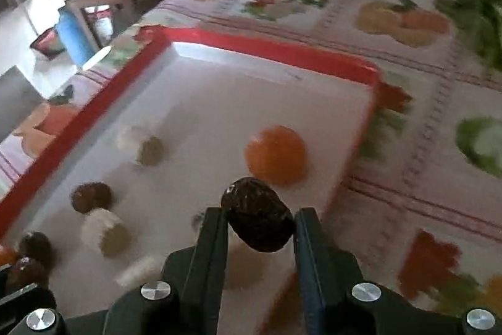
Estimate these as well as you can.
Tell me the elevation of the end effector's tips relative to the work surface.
7.7 centimeters
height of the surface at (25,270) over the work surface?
6.8 centimeters
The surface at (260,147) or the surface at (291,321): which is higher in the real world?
The surface at (260,147)
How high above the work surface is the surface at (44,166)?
2.2 centimeters
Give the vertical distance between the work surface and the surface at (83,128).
1.7 centimeters
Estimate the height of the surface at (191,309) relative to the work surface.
11.6 centimeters
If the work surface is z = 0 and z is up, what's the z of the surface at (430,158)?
0.0 centimeters
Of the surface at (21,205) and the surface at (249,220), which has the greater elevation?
The surface at (249,220)
